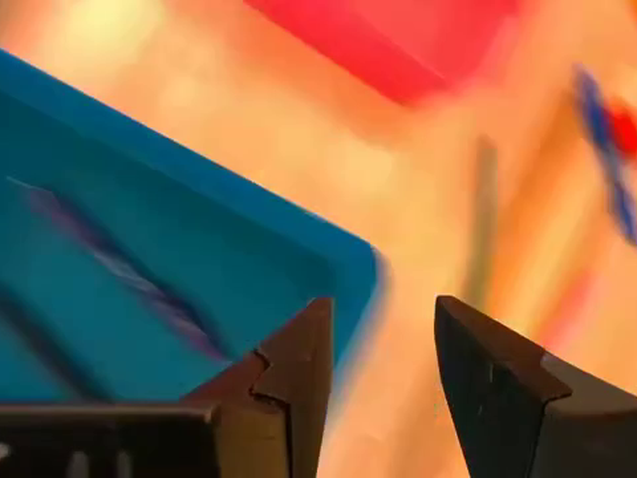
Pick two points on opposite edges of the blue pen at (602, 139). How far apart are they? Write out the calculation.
Physical size ≈ 14.3 cm
Opposite edges: (579, 66), (636, 246)
Size in pixels = √((636 − 579)² + (246 − 66)²) = 189 px
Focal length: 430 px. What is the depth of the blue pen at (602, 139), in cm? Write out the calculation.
Distance from the camera = focal length × physical size ÷ size in pixels = 430 × 14.3 ÷ 189 = 32.5 cm
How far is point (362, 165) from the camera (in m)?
0.28
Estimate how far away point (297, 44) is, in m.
0.27
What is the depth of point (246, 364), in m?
0.07
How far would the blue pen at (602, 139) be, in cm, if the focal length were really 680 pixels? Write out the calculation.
Distance from the camera = focal length × physical size ÷ size in pixels = 680 × 14.3 ÷ 189 = 51.4 cm
